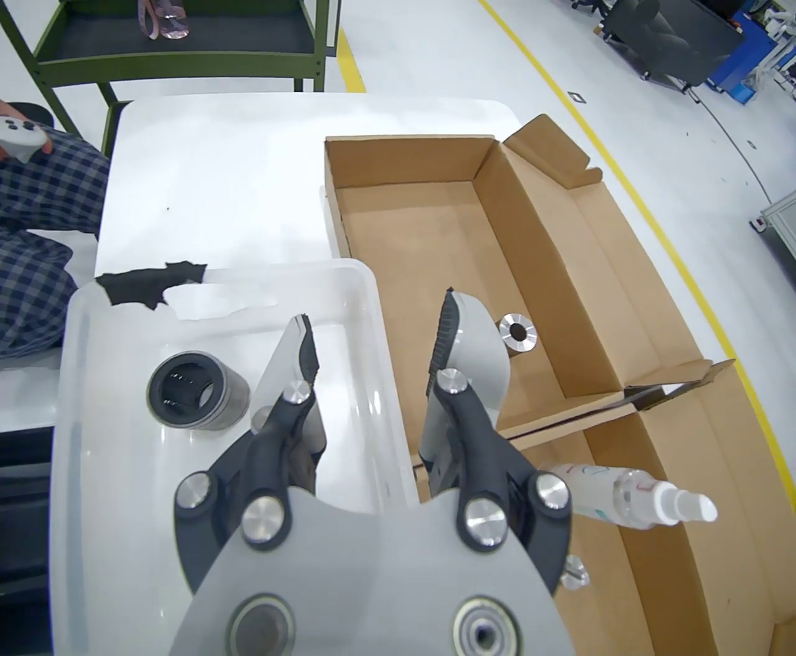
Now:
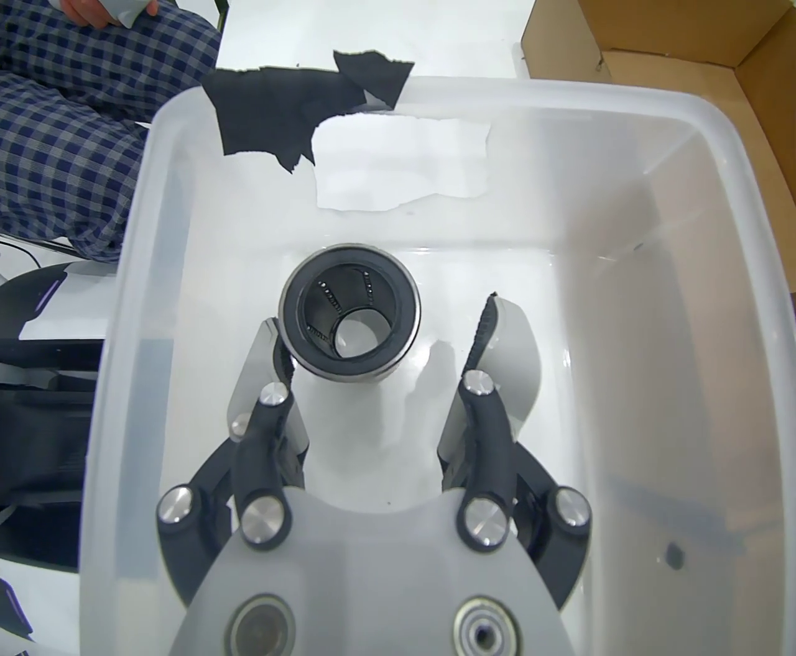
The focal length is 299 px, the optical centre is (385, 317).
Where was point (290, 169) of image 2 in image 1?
[153, 308]
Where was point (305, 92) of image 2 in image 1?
[153, 280]
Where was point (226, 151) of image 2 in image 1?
[113, 304]
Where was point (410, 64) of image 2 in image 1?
[205, 265]
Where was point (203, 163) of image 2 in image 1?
[100, 313]
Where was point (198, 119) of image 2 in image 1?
[95, 295]
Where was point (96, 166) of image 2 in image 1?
[2, 281]
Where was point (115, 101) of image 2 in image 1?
[12, 216]
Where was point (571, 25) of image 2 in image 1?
[334, 192]
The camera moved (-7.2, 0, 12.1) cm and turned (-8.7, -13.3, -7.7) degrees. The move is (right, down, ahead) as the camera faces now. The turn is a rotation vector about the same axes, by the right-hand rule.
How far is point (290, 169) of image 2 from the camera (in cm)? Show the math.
Match in image 1: (153, 308)
Lens distortion: small
With the camera's turn undone = (153, 308) rotated by (8.7, 13.3, 7.7) degrees = (251, 243)
Parallax in y = 243 - 169 = 74 px
Pixels from centre = 243 - 317 = -74 px
Depth = (focal length * move down - pixels from centre * move ahead) / parallax = (299 * 0 - (-74) * 12.1) / 74 = (0 - (-895.4)) / 74 = 895.4 / 74 = 12.1 cm
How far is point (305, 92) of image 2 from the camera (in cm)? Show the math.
Match in image 1: (153, 280)
Lens distortion: small
With the camera's turn undone = (153, 280) rotated by (8.7, 13.3, 7.7) degrees = (252, 217)
Parallax in y = 217 - 92 = 125 px
Pixels from centre = 217 - 317 = -100 px
Depth = (focal length * move down - pixels from centre * move ahead) / parallax = (299 * 0 - (-100) * 12.1) / 125 = (0 - (-1210)) / 125 = 1210 / 125 = 9.7 cm
